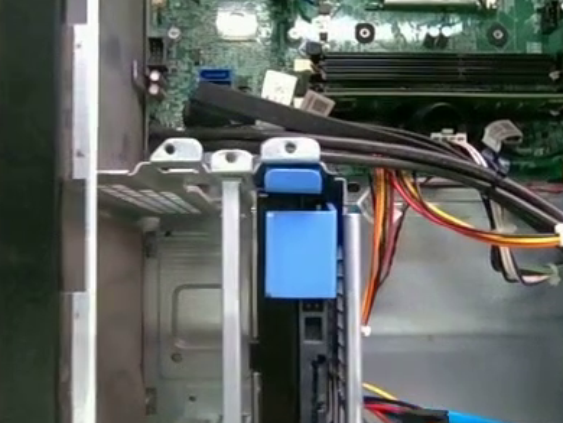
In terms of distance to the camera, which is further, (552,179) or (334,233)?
(552,179)

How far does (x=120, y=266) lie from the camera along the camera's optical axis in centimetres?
27.6

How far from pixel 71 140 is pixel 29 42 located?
0.092 ft

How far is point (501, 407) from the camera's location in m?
0.315

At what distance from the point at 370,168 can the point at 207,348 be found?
140mm

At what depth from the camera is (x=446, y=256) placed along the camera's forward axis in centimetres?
32.5

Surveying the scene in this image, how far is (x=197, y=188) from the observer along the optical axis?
0.715ft

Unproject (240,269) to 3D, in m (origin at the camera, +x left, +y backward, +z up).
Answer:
(0.012, -0.174, -0.018)

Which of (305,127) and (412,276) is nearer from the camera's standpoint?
(305,127)

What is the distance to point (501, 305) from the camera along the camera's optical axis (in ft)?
1.057

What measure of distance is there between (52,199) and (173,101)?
6.75 inches

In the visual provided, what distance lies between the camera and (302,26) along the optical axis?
322mm

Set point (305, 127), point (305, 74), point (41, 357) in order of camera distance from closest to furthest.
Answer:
1. point (41, 357)
2. point (305, 127)
3. point (305, 74)

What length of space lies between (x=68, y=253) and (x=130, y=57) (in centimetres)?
16.0

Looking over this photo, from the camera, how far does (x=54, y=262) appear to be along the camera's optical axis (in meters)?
0.154

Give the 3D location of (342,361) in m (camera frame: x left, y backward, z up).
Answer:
(-0.019, -0.177, -0.047)

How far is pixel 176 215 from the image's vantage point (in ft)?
1.064

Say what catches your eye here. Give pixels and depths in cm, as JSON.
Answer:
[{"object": "disk", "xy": [299, 329], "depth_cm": 17.2}]
